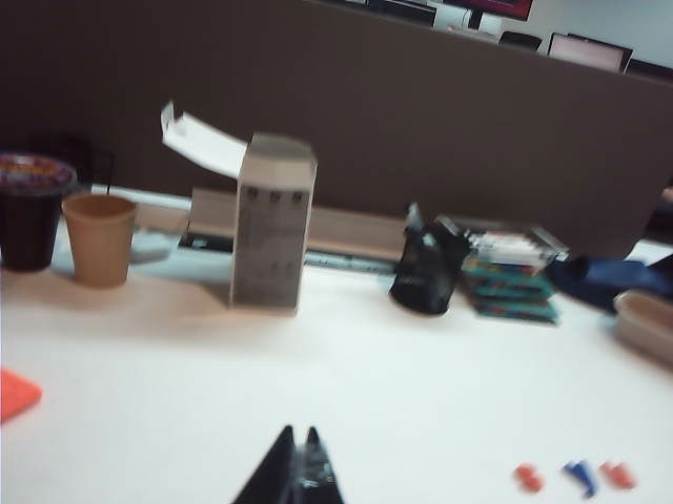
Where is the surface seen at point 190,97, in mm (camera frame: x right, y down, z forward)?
(-223, -226, 692)

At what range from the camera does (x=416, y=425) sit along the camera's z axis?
450mm

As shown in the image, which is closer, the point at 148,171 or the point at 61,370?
the point at 61,370

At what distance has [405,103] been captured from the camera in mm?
720

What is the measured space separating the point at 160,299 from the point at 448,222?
42.9cm

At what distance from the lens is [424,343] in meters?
0.577

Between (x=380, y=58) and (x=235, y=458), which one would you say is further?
(x=380, y=58)

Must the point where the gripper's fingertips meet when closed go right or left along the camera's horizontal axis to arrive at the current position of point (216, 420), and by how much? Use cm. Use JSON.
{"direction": "left", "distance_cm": 10.2}

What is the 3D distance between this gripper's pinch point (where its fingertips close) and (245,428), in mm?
342

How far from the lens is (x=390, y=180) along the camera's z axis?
30.61 inches

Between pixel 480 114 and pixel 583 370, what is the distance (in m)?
0.396

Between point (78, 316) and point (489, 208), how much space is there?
632 millimetres

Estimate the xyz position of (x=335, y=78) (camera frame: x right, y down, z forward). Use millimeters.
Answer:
(-14, -255, 695)

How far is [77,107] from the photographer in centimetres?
68.5

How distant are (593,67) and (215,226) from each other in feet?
2.049

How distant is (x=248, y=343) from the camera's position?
0.512 meters

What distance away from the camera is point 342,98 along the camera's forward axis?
0.709 metres

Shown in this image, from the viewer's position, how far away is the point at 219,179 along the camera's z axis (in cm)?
75.3

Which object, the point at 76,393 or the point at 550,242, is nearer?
the point at 76,393

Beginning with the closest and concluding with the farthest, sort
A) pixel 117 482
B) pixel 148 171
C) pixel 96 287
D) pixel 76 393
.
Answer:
1. pixel 117 482
2. pixel 76 393
3. pixel 96 287
4. pixel 148 171

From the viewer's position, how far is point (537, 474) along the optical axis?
426mm

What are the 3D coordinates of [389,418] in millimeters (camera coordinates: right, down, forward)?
(42, 156, 452)

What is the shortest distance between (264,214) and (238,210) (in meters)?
0.027

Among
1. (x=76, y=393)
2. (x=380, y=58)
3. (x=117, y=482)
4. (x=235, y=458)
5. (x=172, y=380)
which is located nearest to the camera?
(x=117, y=482)

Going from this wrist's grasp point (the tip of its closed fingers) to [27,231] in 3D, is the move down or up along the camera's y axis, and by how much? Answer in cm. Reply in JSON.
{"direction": "up", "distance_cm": 6.2}

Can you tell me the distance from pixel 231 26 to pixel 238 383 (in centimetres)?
47.9

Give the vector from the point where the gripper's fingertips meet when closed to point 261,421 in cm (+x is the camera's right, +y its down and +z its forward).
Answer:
(-6.5, 11.0, 32.4)
